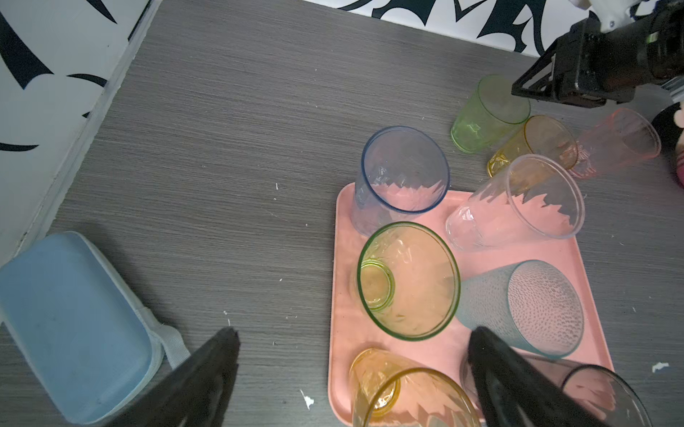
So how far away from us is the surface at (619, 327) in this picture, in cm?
Approximately 35 cm.
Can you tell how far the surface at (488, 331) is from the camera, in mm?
87 mm, roughly.
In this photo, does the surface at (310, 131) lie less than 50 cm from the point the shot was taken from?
yes
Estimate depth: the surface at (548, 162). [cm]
Maybe 24 cm.
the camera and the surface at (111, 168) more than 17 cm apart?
yes
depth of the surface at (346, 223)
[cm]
34 cm.
